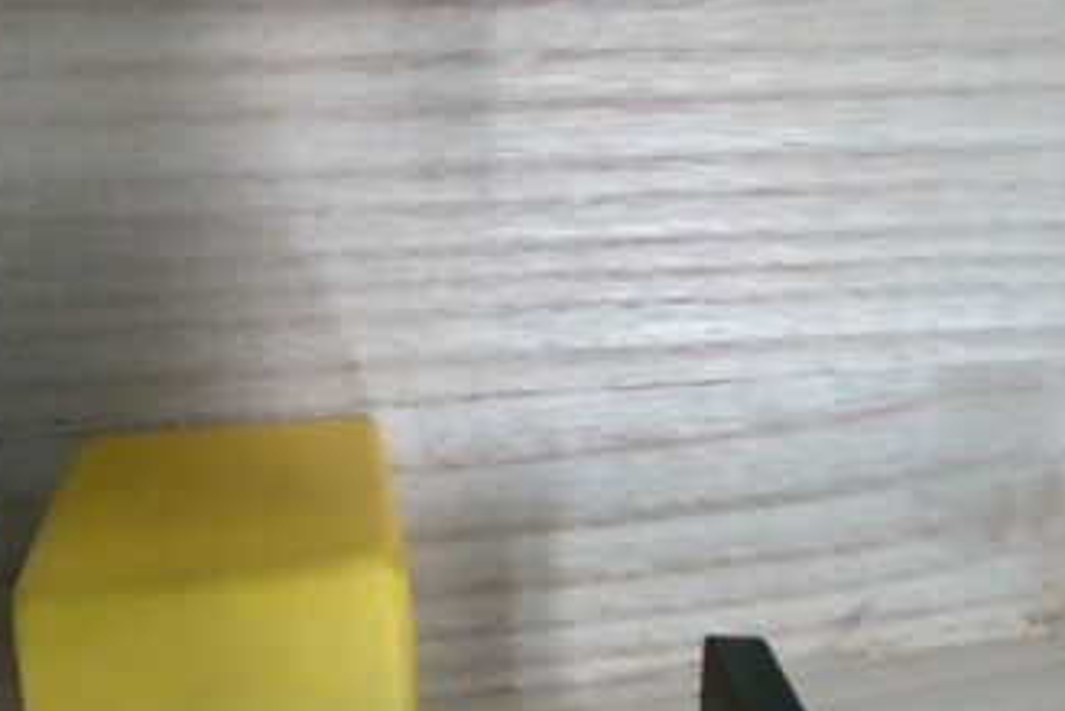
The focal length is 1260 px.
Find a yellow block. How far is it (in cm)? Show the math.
Location: (212, 595)
Opposite edges: (23, 685), (411, 646)
Apparent span = √((411 - 23)² + (685 - 646)²) = 390 px
Physical span ≈ 4.7 cm
Depth = focal length × physical span / apparent span = 1260 × 4.7 / 390 = 15.2 cm
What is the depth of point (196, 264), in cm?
19.2
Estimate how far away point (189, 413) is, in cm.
19.7
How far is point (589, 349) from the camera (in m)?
0.203
